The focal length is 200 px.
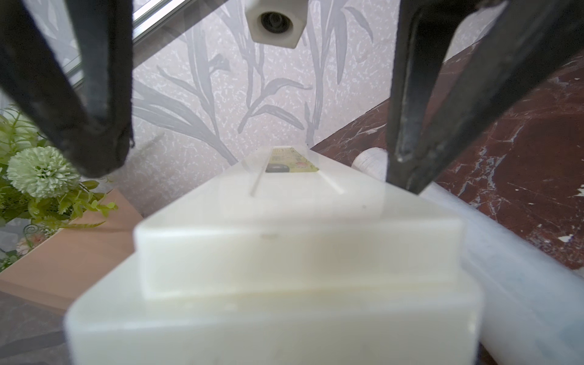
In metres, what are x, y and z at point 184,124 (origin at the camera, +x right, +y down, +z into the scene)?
(-0.263, -0.132, 0.506)

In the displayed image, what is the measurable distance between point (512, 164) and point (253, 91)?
1.555 ft

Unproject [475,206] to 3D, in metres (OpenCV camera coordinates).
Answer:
(0.186, 0.024, 0.206)

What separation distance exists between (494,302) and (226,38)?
0.558 m

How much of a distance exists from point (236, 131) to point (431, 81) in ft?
1.654

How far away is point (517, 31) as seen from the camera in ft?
0.141

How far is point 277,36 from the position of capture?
0.450ft

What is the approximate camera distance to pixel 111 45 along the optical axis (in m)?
0.061

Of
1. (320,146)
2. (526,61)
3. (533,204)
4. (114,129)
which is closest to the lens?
(526,61)

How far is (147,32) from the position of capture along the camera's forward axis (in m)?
0.418

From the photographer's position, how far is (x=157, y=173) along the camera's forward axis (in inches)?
21.25

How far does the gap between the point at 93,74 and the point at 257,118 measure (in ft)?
1.584

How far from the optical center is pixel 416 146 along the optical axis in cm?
7.3

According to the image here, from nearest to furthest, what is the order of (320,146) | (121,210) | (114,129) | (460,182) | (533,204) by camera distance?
(114,129) → (533,204) → (460,182) → (121,210) → (320,146)

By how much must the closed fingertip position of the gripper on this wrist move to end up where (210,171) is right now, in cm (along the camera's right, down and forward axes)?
(-21.9, -7.7, 46.4)

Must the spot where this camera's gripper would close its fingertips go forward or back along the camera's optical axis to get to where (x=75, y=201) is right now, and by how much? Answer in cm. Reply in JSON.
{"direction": "forward", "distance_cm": 20.6}

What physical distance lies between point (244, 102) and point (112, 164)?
0.481 meters

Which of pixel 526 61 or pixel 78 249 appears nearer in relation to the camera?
pixel 526 61

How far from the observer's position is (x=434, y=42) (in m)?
0.072

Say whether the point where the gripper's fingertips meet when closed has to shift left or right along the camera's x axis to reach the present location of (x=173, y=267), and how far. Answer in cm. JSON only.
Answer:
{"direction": "left", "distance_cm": 2.5}

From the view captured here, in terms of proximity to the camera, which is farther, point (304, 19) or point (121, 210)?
point (121, 210)

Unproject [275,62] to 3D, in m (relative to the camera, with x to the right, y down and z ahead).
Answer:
(-0.037, -0.263, 0.486)

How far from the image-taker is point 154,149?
0.518 metres

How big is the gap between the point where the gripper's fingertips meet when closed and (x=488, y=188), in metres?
0.241

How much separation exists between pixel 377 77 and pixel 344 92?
0.092m

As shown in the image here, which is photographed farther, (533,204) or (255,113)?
(255,113)

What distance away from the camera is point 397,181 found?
0.074 metres
